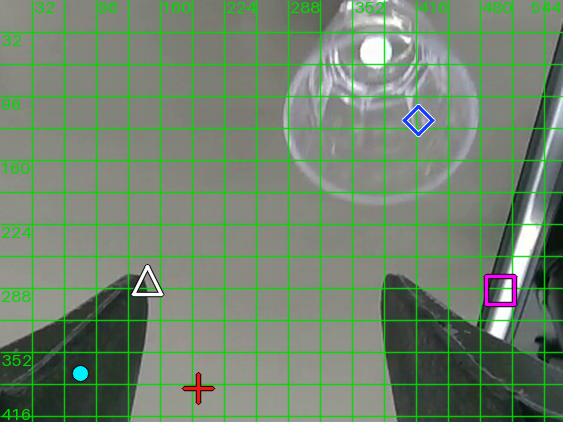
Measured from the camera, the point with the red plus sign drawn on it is 40.7 cm away.
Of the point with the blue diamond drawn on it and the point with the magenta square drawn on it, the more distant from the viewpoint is the point with the magenta square drawn on it.
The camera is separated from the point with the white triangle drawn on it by 35.1 cm.
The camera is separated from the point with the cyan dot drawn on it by 9.6 cm.
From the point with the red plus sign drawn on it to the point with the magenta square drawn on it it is 21.2 cm.
